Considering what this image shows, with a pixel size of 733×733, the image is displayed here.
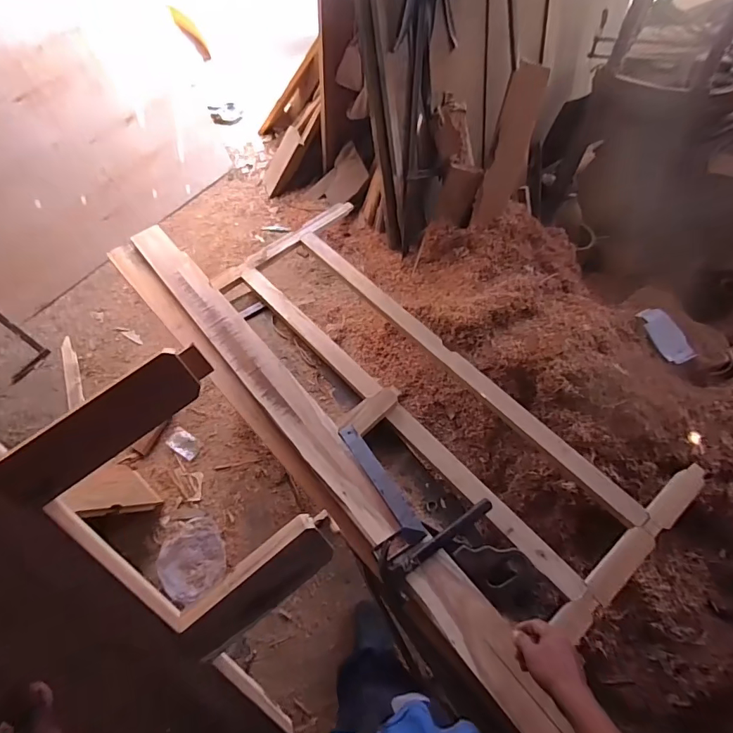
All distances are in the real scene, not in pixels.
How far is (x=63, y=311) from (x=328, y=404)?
155.1 centimetres

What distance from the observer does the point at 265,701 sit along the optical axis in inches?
19.13

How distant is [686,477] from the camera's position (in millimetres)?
1044

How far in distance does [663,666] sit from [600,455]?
0.554 m

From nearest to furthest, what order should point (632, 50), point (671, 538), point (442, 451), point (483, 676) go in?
point (483, 676)
point (442, 451)
point (671, 538)
point (632, 50)

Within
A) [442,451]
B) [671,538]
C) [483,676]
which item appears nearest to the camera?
[483,676]

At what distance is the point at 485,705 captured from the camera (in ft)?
2.705

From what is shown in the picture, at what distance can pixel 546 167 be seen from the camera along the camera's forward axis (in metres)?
2.313

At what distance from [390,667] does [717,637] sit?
87.2 centimetres

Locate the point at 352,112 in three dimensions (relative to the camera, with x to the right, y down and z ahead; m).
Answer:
(-0.068, -1.141, 1.988)

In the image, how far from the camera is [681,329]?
1.524 metres

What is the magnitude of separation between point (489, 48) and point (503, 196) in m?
0.518

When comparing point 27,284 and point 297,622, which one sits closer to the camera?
point 297,622

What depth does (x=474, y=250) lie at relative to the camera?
1644 millimetres

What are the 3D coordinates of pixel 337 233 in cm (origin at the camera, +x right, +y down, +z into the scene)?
(-14.7, -65.4, 216.8)

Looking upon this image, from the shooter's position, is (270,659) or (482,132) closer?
(270,659)

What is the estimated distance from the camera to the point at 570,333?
4.488 feet

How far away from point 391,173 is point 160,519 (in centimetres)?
150.8

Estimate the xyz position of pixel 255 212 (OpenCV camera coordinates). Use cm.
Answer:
(-58.4, -80.3, 227.0)

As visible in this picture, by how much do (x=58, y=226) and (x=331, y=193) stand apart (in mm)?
1264

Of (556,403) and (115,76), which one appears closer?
(556,403)

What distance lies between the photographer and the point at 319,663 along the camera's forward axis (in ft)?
4.310

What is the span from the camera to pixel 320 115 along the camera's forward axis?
2067 mm
